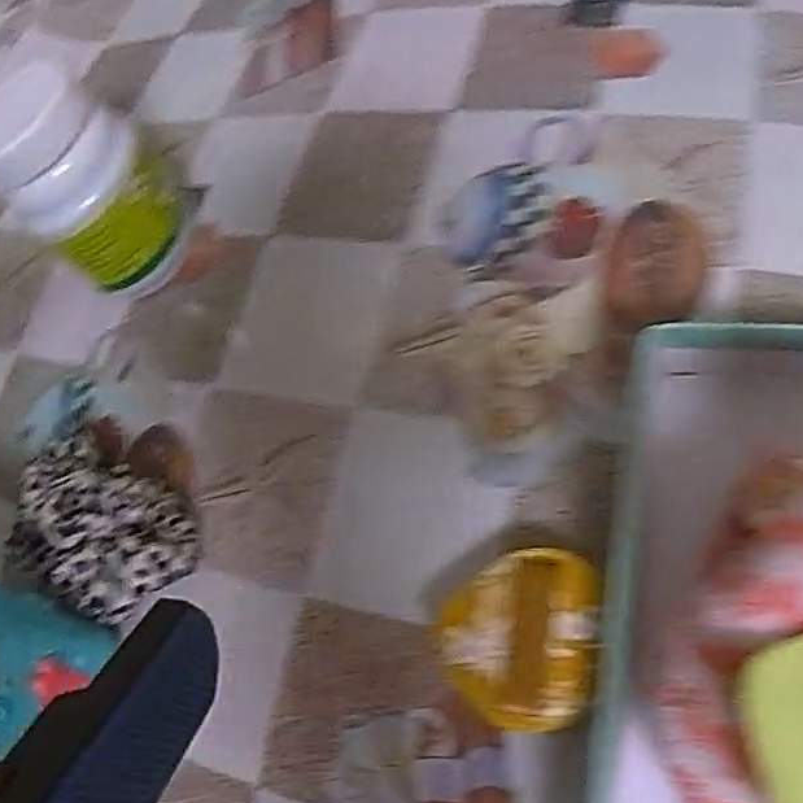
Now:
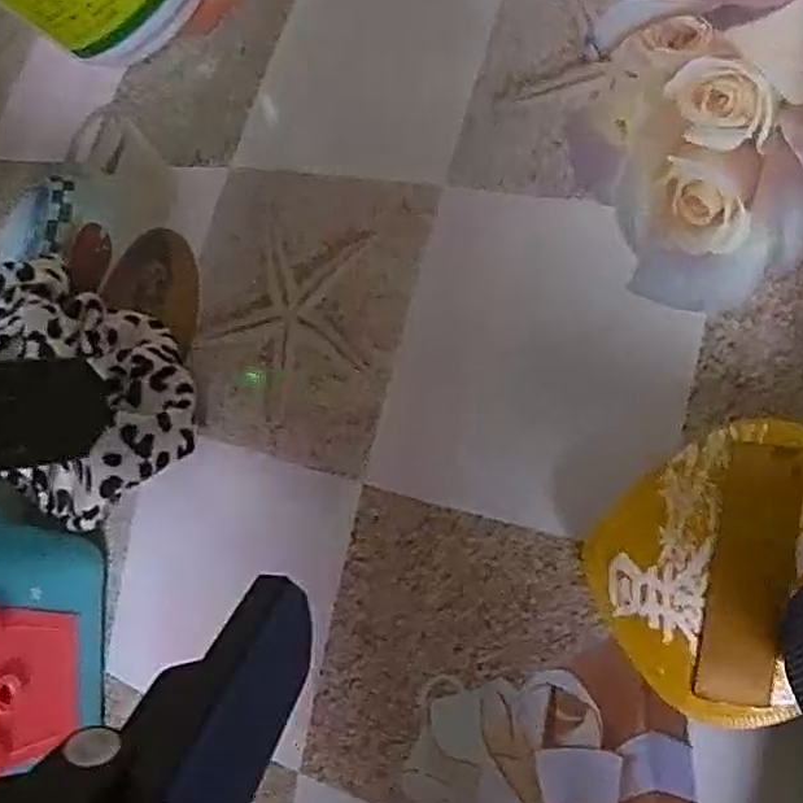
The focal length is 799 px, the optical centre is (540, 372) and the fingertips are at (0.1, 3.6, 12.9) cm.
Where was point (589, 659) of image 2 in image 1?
[445, 700]
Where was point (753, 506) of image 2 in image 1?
[535, 598]
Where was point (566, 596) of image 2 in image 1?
[429, 661]
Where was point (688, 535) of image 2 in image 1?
[495, 615]
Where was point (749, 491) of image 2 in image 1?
[533, 589]
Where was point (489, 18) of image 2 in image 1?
[388, 292]
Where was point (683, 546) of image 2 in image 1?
[492, 622]
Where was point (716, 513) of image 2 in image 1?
[513, 602]
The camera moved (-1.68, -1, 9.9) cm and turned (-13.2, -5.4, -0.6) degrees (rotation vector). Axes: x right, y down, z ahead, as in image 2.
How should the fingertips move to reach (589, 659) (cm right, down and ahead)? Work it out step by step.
Match in image 1: (445, 700)
Lens distortion: too large to triangulate
Estimated depth ≈ 14.3 cm
Right of the camera ≈ 0.9 cm
Down from the camera ≈ 5.4 cm
From the fingertips = (right, down, depth) - fingertips = (0.9, 5.4, 14.3) - (0.1, 3.6, 12.9) = (0.8, 1.8, 1.4) cm
Is that point where the fingertips would close? no
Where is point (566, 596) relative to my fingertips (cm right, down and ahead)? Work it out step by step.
Match in image 1: (429, 661)
Lens distortion: too large to triangulate
Estimated depth ≈ 14.7 cm
Right of the camera = (x - centre x) · depth / focal length = (566 - 540) · 14.7 / 799 = 0.5 cm
Down from the camera = (y - centre y) · depth / focal length = (596 - 372) · 14.7 / 799 = 4.1 cm
From the fingertips = (right, down, depth) - fingertips = (0.5, 4.1, 14.7) - (0.1, 3.6, 12.9) = (0.4, 0.5, 1.8) cm
Is that point where the fingertips would close? no
